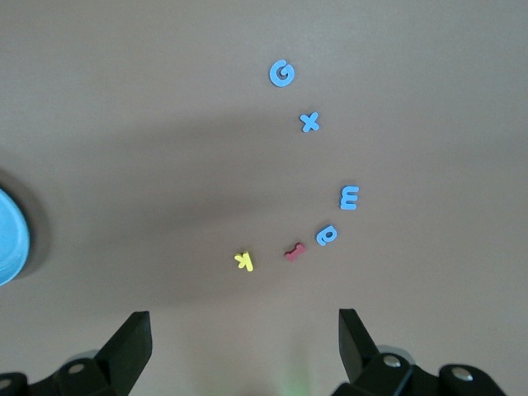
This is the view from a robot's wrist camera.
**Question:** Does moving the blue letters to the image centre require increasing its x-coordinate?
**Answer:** no

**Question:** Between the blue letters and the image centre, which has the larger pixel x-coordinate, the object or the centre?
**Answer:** the object

